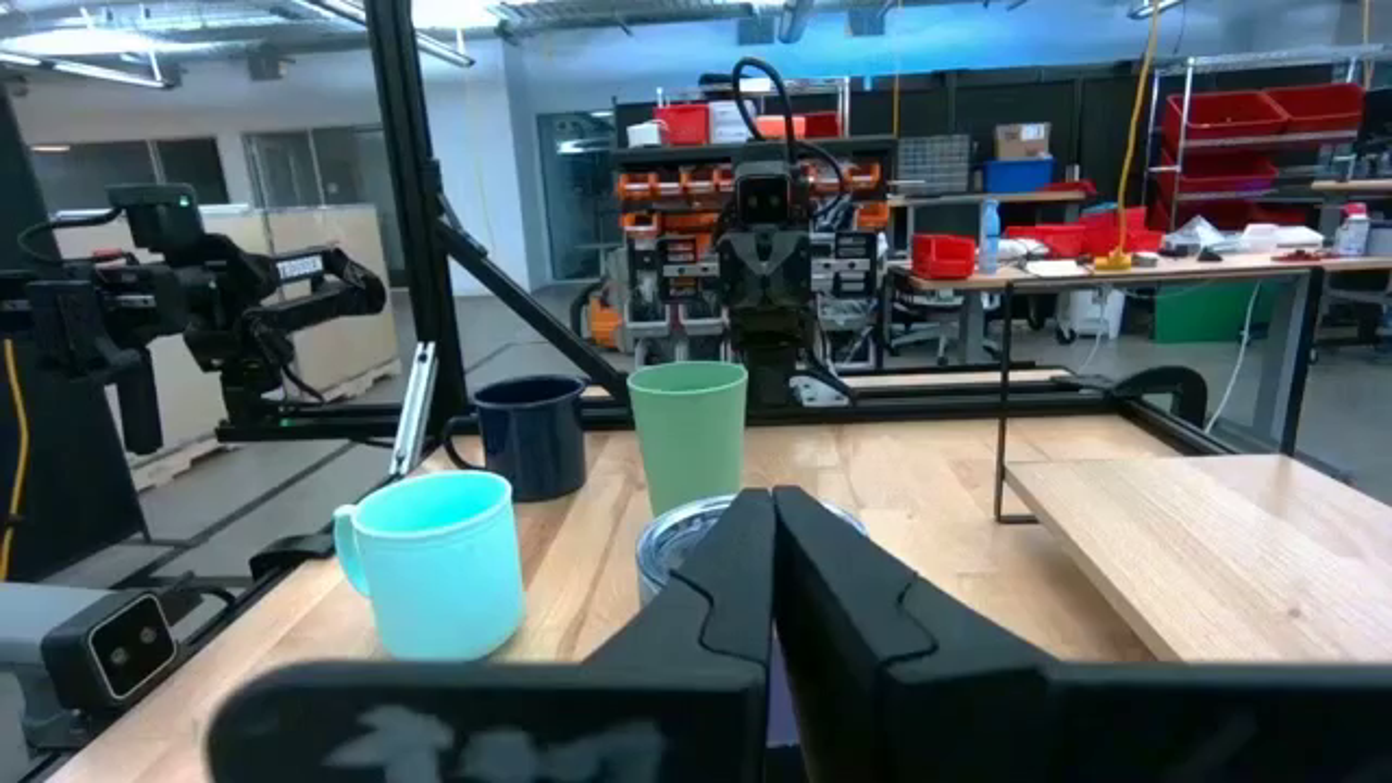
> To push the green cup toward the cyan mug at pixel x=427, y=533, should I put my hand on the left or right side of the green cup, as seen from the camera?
right
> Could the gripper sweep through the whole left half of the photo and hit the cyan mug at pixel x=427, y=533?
yes
